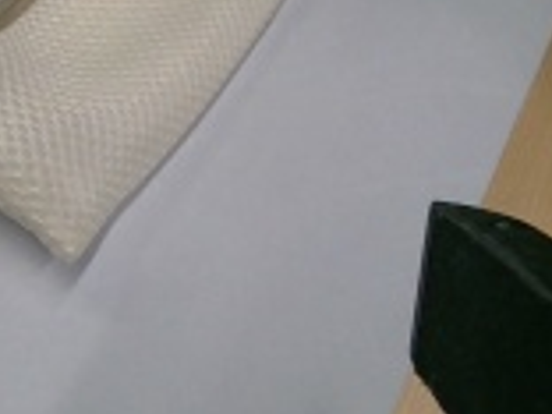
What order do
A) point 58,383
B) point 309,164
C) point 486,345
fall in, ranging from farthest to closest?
point 309,164 > point 58,383 > point 486,345

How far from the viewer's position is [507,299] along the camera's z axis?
9.1cm

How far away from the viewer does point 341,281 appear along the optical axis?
25.0cm

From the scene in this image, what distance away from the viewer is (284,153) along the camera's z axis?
0.851 ft

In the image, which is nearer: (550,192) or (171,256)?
(171,256)

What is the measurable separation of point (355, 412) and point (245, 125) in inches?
3.80

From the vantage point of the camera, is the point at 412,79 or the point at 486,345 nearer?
the point at 486,345

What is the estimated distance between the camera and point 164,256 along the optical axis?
0.226 meters

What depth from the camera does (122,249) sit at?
221 millimetres

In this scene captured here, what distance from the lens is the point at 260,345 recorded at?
22.9cm

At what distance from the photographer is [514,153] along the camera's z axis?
33.0 cm

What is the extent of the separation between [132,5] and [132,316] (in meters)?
0.102

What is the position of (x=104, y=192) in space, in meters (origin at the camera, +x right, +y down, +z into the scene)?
(-0.048, -0.004, 0.209)

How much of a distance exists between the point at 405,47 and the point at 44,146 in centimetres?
15.4

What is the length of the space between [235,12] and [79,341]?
0.121 metres

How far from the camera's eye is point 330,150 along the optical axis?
268 mm

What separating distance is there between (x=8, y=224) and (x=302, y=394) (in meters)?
0.099

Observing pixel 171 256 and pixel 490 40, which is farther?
pixel 490 40

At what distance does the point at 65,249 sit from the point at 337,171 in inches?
4.05

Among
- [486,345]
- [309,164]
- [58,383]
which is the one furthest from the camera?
[309,164]

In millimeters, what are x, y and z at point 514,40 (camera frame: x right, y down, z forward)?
(90, -64, 326)

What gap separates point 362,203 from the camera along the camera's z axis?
10.44 inches

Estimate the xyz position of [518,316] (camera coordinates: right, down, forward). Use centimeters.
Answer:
(2.5, 1.2, 8.9)
